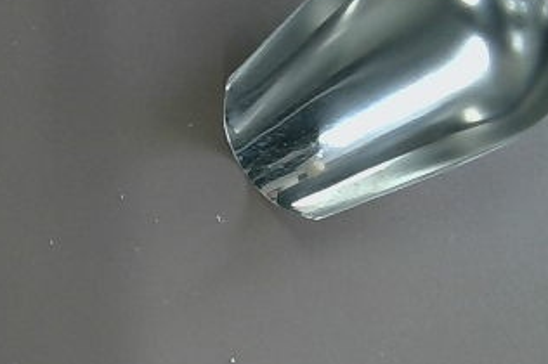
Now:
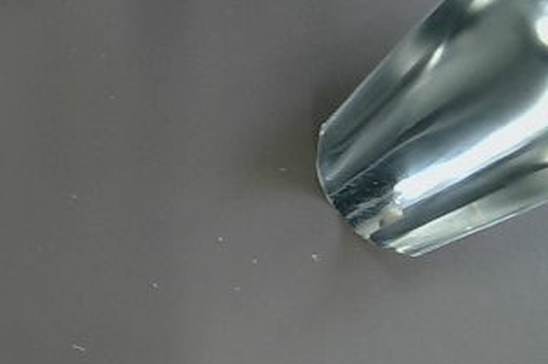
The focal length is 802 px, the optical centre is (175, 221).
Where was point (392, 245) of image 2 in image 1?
[297, 207]
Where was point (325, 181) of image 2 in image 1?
[233, 135]
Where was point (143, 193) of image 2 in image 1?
[43, 143]
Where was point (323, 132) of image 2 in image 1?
[230, 86]
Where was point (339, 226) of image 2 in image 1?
[244, 185]
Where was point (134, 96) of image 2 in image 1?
[37, 40]
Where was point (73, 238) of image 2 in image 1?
out of view
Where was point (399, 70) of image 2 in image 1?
[310, 22]
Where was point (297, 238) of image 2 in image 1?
[202, 197]
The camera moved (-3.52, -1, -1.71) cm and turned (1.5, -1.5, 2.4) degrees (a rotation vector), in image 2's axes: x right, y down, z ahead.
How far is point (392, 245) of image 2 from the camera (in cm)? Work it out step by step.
Same point in image 1: (297, 207)
Lens distortion: small
Corrected for the turn = (297, 207) rotated by (-1.5, 1.5, -2.4) degrees = (318, 222)
Disparity in x = 318 − 392 = -74 px
Pixels from centre = 318 − 175 = 143 px
Depth = (focal length × move right − pixels from centre × move ahead) ÷ disparity = (802 × (-3.52) − 143 × (-1.71)) ÷ (-74) = (-2823.04 − (-244.53)) ÷ (-74) = -2578.51 ÷ (-74) = 34.8 cm
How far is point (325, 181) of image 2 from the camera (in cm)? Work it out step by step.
Same point in image 1: (233, 135)
Lens distortion: small
Corrected for the turn = (233, 135) rotated by (-1.5, 1.5, -2.4) degrees = (251, 153)
Disparity in x = 251 − 325 = -74 px
Pixels from centre = 251 − 175 = 76 px
Depth = (focal length × move right − pixels from centre × move ahead) ÷ disparity = (802 × (-3.52) − 76 × (-1.71)) ÷ (-74) = (-2823.04 − (-129.96)) ÷ (-74) = -2693.08 ÷ (-74) = 36.4 cm
